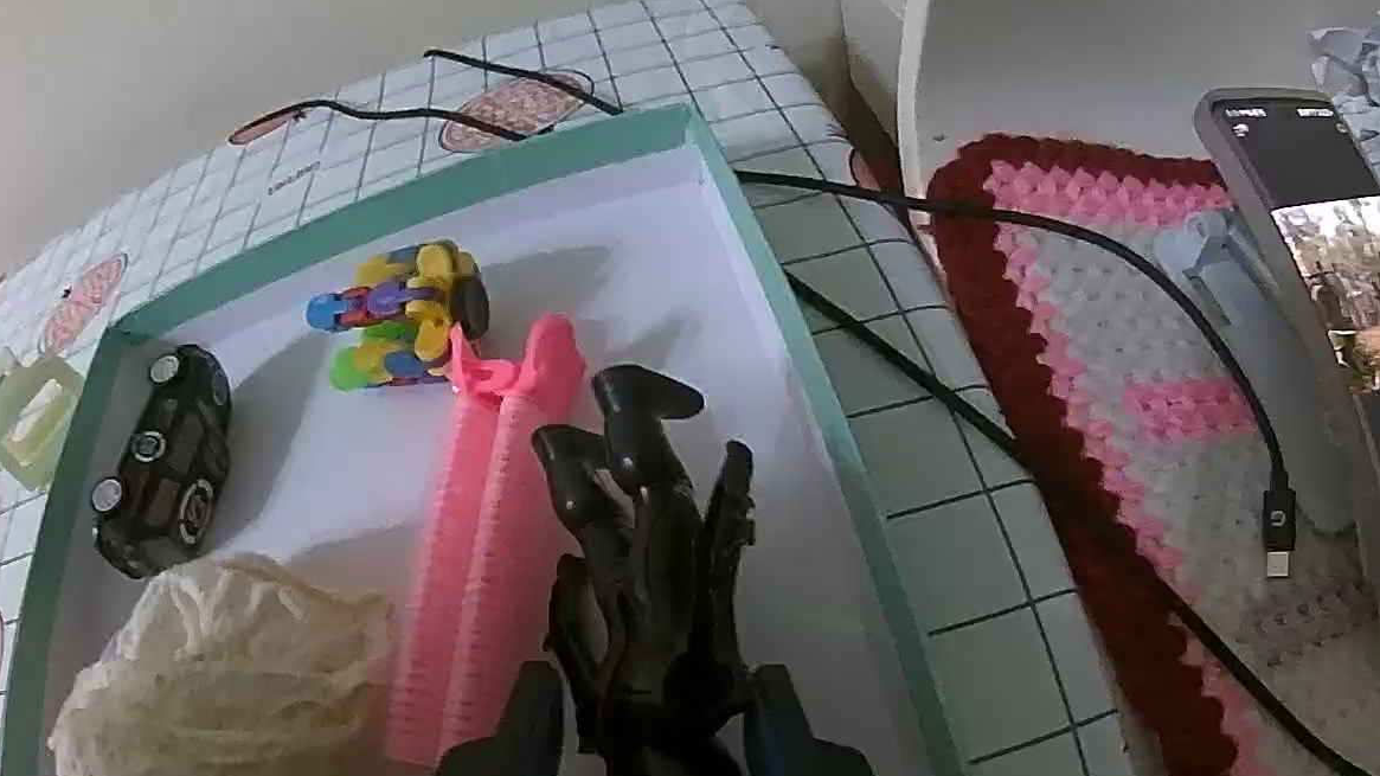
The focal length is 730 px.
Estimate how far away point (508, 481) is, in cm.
15.1
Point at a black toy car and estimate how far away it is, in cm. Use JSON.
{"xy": [155, 508], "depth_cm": 16.9}
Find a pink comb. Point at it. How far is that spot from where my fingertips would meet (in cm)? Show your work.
Where the fingertips would meet: pixel (652, 693), depth ≈ 12.9 cm
Pink comb: pixel (490, 542), depth ≈ 14.3 cm
Ahead = object depth - fingertip depth = 14.3 - 12.9 = 1.4 cm
Right of the fingertips ≈ -3.2 cm
Down from the fingertips ≈ -2.7 cm
Total distance = sqrt(ahead^2 + right^2 + down^2) = sqrt(1.4^2 + (-3.2)^2 + (-2.7)^2) = 4.4 cm
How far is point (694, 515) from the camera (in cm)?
12.4
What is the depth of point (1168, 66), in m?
0.165
